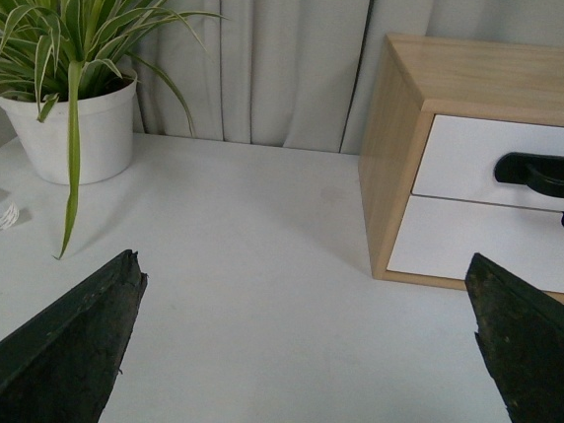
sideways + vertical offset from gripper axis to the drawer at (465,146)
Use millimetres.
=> The in-plane displacement from the gripper axis to the drawer at (465,146) amounts to 168mm to the right and 67mm down.
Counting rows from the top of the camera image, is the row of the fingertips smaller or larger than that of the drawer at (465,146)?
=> The row number is larger for the fingertips.
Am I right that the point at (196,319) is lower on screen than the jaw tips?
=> Yes.
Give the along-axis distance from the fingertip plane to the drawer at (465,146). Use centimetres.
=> For the fingertips to be even with the drawer at (465,146), the arm must advance 23.6cm.
